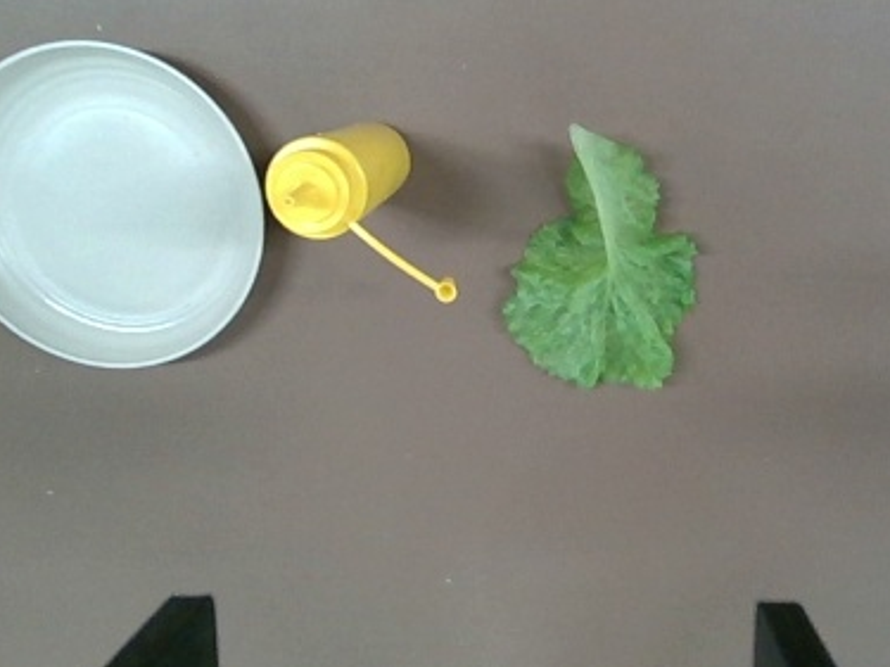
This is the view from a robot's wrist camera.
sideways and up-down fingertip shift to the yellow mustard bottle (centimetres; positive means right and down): [-8, -8]
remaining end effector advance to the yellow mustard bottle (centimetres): 26
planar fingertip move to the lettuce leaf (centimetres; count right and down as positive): [+4, -3]
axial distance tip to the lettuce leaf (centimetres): 40
